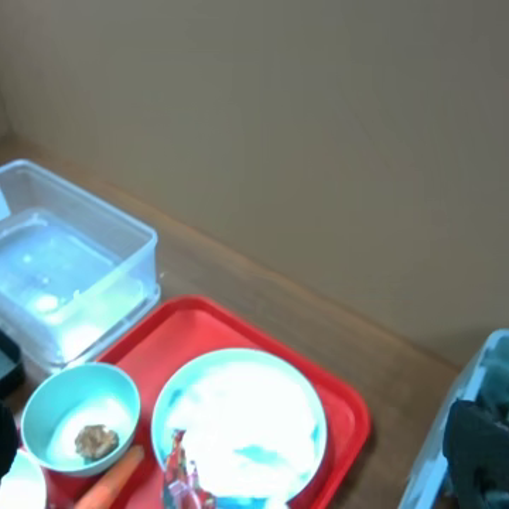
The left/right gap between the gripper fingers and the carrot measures 117 mm left.
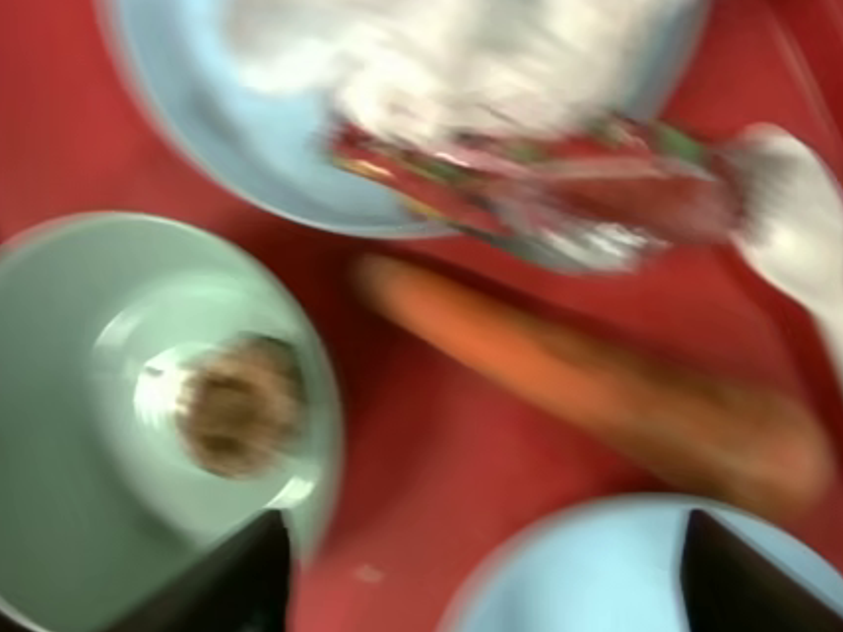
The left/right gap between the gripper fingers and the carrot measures 60 mm right.
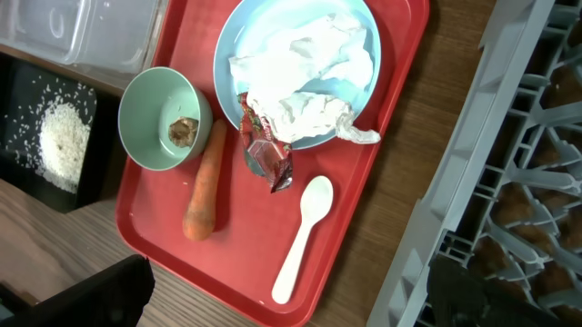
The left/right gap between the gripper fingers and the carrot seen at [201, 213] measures 101 mm left.
